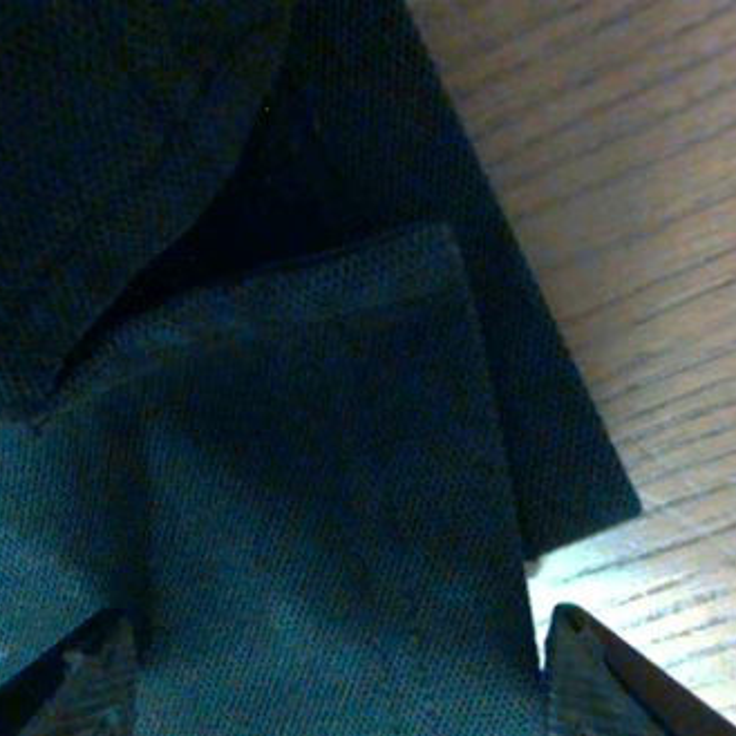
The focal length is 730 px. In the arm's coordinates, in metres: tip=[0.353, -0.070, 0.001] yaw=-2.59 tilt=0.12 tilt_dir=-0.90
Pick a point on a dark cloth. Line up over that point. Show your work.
Dark cloth: at (97, 347)
Where the gripper would land: (335, 641)
Offset right in the picture ≈ -0.029 m
Offset up in the picture ≈ 0.040 m
Picture right, in the arm's axes = (cos(yaw), sin(yaw)) = (cos(-2.59), sin(-2.59)) = (-0.852, -0.524)
Picture up, in the arm's axes = (-sin(yaw), cos(yaw)) = (0.524, -0.852)
Move = offset right · picture right + offset up · picture up = -0.029 · (-0.852, -0.524) + 0.040 · (0.524, -0.852) = (0.046, -0.019) m
New position = tip + move = (0.353, -0.070) + (0.046, -0.019) = (0.399, -0.089) m
Distance to move = √(0.046² + (-0.019)²) = 0.050 m
Lined up before the move (within 0.02 m)? 0.050 ≥ 0.02, so no
